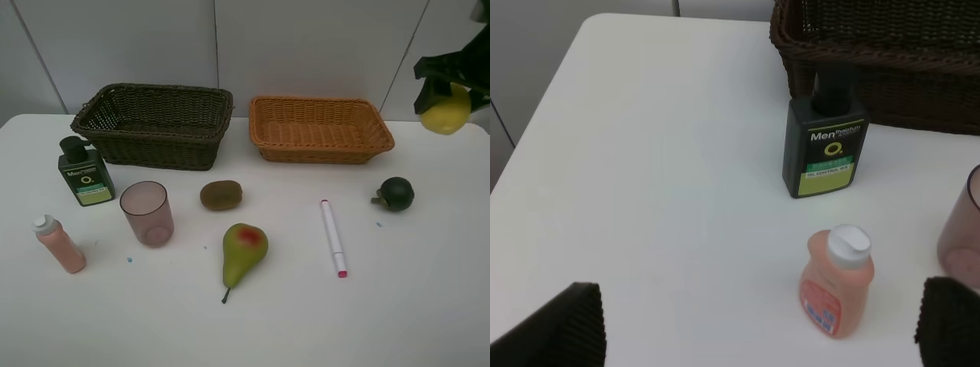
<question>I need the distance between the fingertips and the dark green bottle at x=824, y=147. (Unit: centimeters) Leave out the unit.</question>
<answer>36</answer>
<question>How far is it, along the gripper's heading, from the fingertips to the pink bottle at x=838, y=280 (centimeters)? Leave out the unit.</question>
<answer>21</answer>
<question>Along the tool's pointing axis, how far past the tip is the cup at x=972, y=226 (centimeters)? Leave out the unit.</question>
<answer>25</answer>
